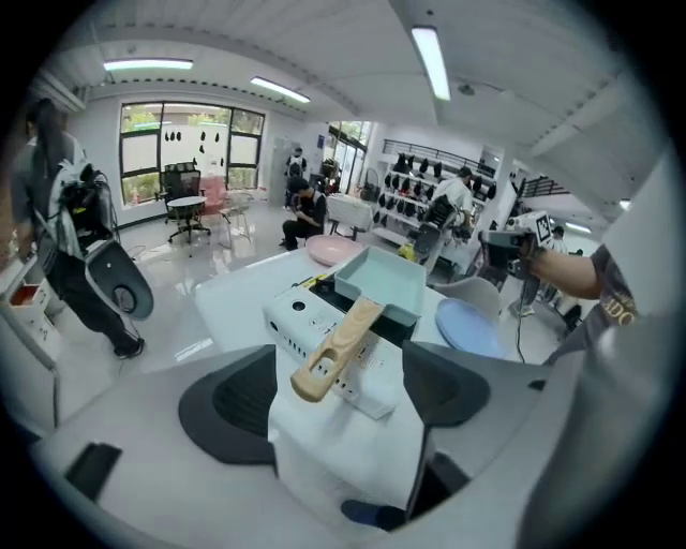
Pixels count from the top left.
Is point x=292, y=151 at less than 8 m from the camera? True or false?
True

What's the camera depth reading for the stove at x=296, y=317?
Roughly 0.27 m

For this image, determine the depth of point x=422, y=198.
Roughly 2.69 m

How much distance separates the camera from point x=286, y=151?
Roughly 3.70 m

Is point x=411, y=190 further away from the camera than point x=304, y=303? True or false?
True

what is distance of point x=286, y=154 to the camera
Roughly 3.74 m

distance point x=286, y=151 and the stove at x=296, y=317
Roughly 4.99 m

